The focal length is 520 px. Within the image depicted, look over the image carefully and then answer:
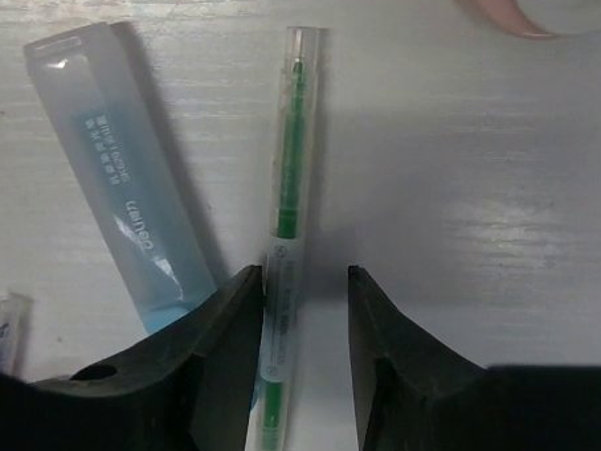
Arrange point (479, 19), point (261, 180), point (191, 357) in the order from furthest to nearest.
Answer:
1. point (261, 180)
2. point (479, 19)
3. point (191, 357)

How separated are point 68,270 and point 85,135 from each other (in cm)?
4.7

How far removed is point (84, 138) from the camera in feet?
0.427

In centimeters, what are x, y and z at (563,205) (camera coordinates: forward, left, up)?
(13.7, -7.1, 0.5)

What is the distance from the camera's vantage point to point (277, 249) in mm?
146

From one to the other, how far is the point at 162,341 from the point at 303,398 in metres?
0.089

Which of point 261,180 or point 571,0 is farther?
point 261,180

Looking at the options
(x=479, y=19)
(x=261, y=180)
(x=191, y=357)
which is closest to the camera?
(x=191, y=357)

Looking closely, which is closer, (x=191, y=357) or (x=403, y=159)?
(x=191, y=357)

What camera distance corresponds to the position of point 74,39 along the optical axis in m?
0.122

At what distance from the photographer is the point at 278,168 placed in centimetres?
13.8

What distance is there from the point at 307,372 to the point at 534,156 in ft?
0.305

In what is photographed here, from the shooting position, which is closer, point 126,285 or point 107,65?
point 107,65

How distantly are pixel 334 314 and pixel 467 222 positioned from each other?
0.047 meters

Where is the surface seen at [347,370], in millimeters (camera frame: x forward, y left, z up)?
(164, -15, -46)

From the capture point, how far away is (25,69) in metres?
0.134

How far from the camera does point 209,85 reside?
132 mm

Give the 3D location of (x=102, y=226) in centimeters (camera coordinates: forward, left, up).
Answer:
(13.9, 5.2, 0.0)

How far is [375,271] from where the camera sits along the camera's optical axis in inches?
5.87

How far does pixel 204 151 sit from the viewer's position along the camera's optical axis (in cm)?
13.9

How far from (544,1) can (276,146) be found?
0.071 meters

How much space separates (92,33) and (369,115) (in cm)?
6.9

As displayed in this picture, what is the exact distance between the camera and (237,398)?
0.388 feet
